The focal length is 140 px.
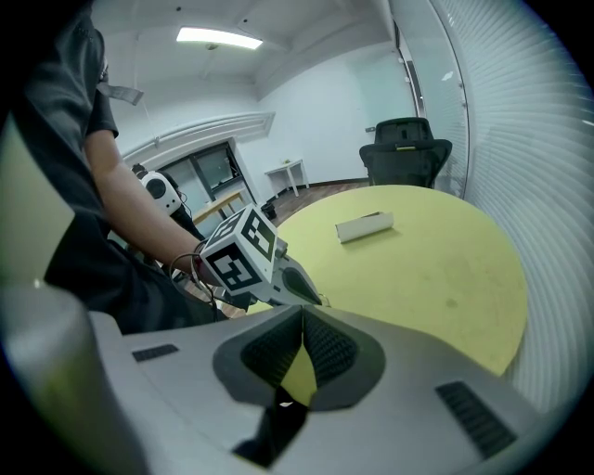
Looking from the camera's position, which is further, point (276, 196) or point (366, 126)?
point (276, 196)

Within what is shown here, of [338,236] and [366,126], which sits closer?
[338,236]

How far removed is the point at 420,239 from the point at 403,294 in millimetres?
171

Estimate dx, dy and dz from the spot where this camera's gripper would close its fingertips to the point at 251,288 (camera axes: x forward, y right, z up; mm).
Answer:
(31, -48, -3)

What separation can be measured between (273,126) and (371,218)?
12.091 ft

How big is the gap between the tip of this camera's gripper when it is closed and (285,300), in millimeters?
79

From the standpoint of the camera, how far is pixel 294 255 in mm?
415

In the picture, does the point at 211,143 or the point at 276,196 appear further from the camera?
the point at 276,196

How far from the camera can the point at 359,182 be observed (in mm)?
2664

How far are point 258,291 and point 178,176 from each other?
3102 mm

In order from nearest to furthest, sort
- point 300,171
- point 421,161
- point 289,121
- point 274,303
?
1. point 274,303
2. point 421,161
3. point 289,121
4. point 300,171

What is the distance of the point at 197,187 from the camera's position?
2.27 meters

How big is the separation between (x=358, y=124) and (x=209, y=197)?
3.16 meters

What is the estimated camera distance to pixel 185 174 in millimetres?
2045

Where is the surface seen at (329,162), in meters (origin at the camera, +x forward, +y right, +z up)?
(2.767, 0.572, 1.565)

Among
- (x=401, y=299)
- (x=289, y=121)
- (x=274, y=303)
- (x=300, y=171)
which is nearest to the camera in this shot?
(x=274, y=303)

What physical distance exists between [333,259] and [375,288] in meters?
0.13

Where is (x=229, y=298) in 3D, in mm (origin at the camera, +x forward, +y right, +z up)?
(161, -95, -83)

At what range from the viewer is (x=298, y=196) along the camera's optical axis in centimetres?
312.1

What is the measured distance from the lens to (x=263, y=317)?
2.96 inches

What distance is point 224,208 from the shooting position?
104.25 inches

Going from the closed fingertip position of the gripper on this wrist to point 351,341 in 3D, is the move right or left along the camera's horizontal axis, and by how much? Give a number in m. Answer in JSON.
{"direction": "right", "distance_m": 0.030}

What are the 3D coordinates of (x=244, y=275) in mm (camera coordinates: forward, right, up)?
(132, -59, -40)

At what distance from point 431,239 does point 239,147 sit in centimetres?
344.5

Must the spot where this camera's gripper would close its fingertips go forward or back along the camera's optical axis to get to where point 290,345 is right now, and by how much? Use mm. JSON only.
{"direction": "back", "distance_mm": 23}

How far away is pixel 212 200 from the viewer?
8.245 feet

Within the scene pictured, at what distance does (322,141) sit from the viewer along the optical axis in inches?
99.77
